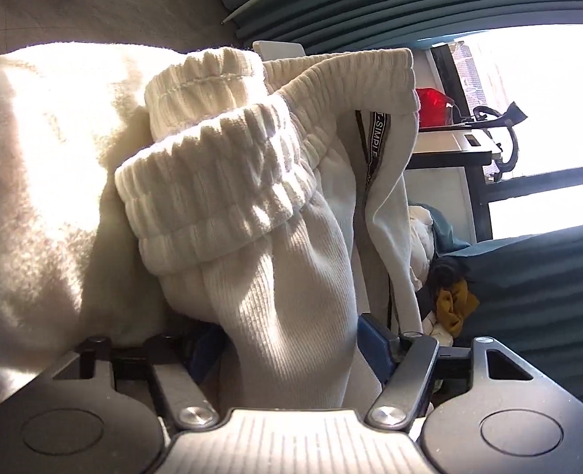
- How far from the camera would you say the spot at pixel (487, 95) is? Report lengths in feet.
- 4.5 ft
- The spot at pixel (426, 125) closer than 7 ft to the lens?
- Yes
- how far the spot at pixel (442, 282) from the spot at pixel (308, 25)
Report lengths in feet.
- 4.4 ft
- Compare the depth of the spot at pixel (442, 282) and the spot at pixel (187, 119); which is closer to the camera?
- The spot at pixel (187, 119)
